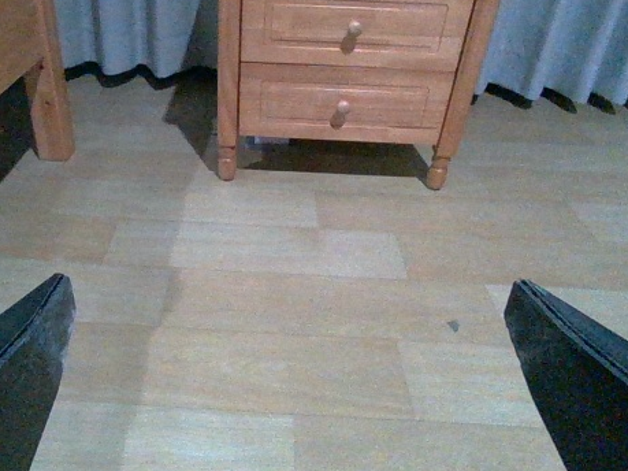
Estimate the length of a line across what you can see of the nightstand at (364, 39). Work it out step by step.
Real size ≈ 43.8 cm
Edge pixels: (219, 34), (487, 44)
Size in pixels = √((487 − 219)² + (44 − 34)²) = 268 px
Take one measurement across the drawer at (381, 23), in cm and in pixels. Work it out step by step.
Real size ≈ 36.3 cm
Edge pixels: (242, 17), (465, 28)
Size in pixels = √((465 − 242)² + (28 − 17)²) = 223 px
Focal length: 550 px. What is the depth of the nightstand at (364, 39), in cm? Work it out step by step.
Depth = focal length × real size ÷ size in pixels = 550 × 43.8 ÷ 268 = 89.9 cm
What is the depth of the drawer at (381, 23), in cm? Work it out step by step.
Depth = focal length × real size ÷ size in pixels = 550 × 36.3 ÷ 223 = 89.5 cm
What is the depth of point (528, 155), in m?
1.195
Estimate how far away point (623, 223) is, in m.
0.981
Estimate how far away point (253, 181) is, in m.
1.082
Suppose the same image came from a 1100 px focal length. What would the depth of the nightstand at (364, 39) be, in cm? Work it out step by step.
Depth = focal length × real size ÷ size in pixels = 1100 × 43.8 ÷ 268 = 179.8 cm
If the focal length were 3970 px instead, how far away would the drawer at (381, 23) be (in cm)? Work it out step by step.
Depth = focal length × real size ÷ size in pixels = 3970 × 36.3 ÷ 223 = 646.2 cm
